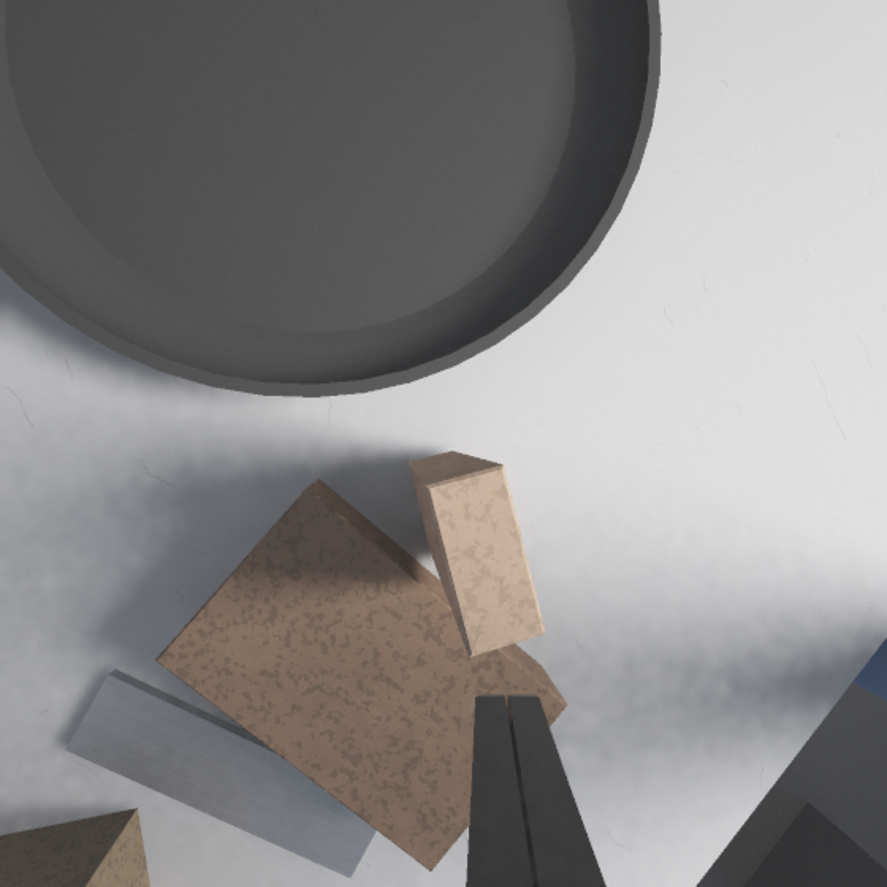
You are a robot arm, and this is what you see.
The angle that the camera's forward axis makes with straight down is 6 degrees.
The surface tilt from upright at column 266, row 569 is 90 degrees.
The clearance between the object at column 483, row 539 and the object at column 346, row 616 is 0.4 centimeters.
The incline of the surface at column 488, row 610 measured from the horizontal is 0 degrees.
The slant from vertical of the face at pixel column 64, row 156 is 90 degrees.
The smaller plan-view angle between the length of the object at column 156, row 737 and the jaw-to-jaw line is 30 degrees.
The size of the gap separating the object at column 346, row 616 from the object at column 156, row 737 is 0.6 centimeters.
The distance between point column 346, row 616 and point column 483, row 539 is 7.8 centimeters.
